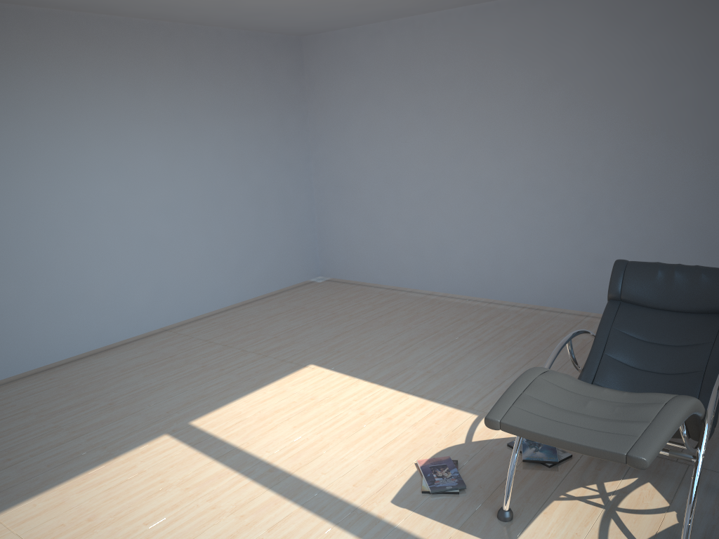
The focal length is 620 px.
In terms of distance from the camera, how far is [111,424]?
420 centimetres

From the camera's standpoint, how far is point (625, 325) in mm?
3647

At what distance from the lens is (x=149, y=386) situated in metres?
4.81

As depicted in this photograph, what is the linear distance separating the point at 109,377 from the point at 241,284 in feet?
7.03

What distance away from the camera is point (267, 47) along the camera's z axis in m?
6.90

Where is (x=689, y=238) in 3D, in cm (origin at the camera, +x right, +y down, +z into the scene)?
(276, -26, 520)

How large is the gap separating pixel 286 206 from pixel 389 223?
4.11 ft

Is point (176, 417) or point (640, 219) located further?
point (640, 219)

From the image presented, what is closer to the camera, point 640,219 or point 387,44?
point 640,219

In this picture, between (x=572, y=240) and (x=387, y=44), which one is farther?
(x=387, y=44)

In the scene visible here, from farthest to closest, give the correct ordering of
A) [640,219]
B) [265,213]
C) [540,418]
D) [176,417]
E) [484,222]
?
[265,213], [484,222], [640,219], [176,417], [540,418]

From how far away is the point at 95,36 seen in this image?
5.36 m

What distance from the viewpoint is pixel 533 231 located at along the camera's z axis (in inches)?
238

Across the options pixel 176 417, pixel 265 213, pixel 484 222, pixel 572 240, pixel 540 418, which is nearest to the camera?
pixel 540 418

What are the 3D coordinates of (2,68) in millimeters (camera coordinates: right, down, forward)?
(-2756, -1553, 4806)

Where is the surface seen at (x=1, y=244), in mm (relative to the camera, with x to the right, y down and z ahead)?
(-2830, -197, 4916)

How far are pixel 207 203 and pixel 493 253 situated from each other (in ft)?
9.80

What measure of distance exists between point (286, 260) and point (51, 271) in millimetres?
2782

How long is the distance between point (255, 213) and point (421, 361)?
2923mm

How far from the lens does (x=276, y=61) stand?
702cm

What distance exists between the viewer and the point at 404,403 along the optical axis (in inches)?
167

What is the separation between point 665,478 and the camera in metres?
3.21

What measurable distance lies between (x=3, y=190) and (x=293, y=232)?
3.29 metres
